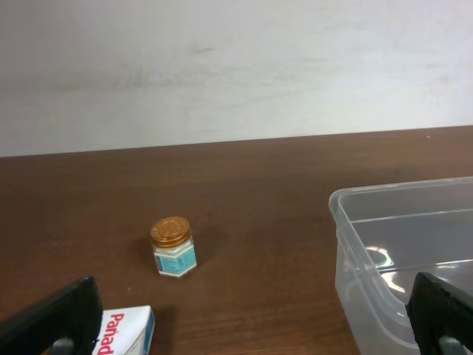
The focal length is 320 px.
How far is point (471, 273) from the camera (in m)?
0.315
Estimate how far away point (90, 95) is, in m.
0.563
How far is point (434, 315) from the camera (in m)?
0.083
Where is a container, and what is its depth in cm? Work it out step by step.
Pixel: (170, 232)
Edge pixels: (168, 217), (177, 276)
Apparent size = √((177 − 168)² + (276 − 217)²) = 60 px
Real size ≈ 6.0 cm
Depth = focal length × real size / apparent size = 320 × 6.0 / 60 = 32.0 cm
